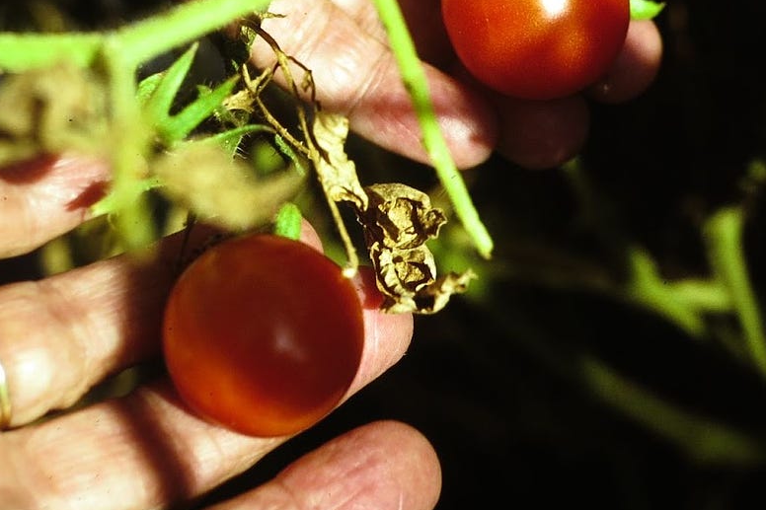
Depth to the dark red tomato at pixel (264, 334), please. Measure in inches. Answer in JSON.
=> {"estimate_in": 10.4}
Depth to the point at (347, 95), please. Measure in inches. Answer in JSON.
=> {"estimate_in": 12.2}
Depth to the point at (10, 51), please. Measure in inches. Answer in JSON.
=> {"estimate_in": 9.0}
Depth to the point at (84, 299), please. Measure in inches. Answer in JSON.
=> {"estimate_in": 11.4}
Depth to the point at (61, 346), please. Measure in inches. Answer in JSON.
=> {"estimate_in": 11.2}
distance the dark red tomato at pixel (264, 334) and the point at (61, 346)
Measure in inches. Answer in JSON.
=> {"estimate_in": 1.7}
